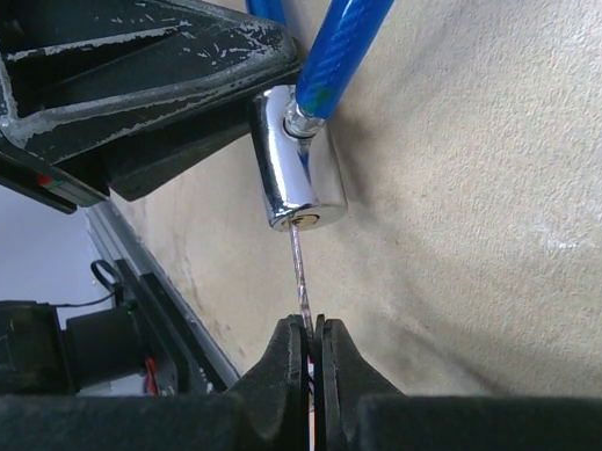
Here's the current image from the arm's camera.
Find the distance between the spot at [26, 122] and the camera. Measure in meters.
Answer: 0.134
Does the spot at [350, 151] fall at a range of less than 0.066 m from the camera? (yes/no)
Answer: No.
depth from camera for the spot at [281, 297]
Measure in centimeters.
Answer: 23.0
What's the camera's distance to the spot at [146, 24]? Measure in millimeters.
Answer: 156
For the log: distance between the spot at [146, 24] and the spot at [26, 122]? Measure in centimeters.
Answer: 4.8
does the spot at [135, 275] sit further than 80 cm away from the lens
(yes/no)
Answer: No.
